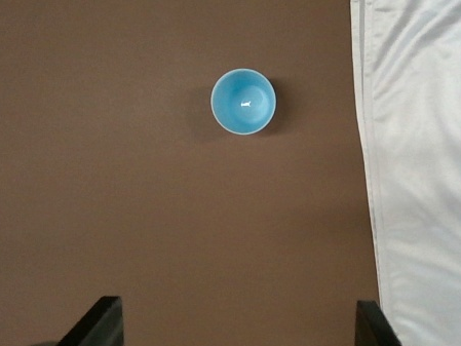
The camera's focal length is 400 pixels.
Q1. fingers to the blue cup near (243, 103) how far
Answer in mm.
A1. 413

